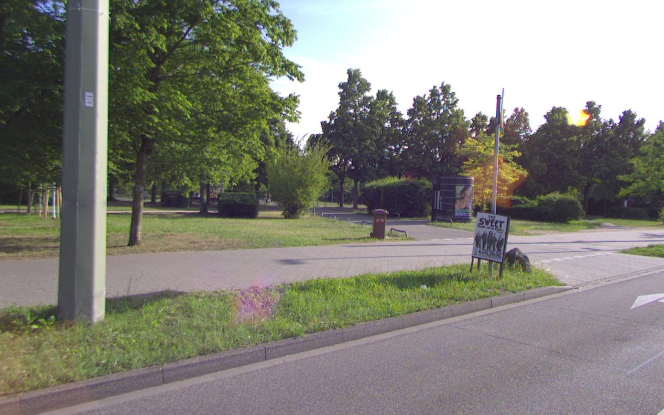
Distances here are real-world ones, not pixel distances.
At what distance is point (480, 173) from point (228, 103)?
27.2 meters

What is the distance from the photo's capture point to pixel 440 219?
91.9ft

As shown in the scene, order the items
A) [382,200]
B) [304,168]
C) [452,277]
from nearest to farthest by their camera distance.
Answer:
[452,277], [304,168], [382,200]

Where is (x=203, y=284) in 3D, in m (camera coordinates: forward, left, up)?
(6.96, 1.87, -1.08)

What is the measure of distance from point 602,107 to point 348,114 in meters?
30.2

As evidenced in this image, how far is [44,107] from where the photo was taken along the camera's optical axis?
17.6 m

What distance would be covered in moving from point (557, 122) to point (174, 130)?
50.4 m

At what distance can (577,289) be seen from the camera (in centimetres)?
864

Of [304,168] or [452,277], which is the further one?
[304,168]

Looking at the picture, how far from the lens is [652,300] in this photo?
7.65 metres

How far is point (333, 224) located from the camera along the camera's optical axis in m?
22.4

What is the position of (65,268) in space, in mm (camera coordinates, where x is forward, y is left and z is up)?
(4907, 2725, -601)

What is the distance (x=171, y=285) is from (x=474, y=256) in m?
5.65

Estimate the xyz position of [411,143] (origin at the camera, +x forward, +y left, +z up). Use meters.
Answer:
(50.84, -8.59, 6.64)

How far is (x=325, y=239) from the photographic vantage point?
1401 cm

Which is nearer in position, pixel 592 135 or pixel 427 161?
pixel 427 161

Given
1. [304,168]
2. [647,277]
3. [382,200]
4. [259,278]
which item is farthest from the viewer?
[382,200]

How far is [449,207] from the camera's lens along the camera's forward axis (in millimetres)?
27502

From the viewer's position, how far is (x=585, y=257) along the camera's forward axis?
12.9 metres

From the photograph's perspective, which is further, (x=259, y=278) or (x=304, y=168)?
(x=304, y=168)

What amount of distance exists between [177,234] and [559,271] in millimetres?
10600

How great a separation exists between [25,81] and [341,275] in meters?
6.29

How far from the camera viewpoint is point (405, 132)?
55.0m
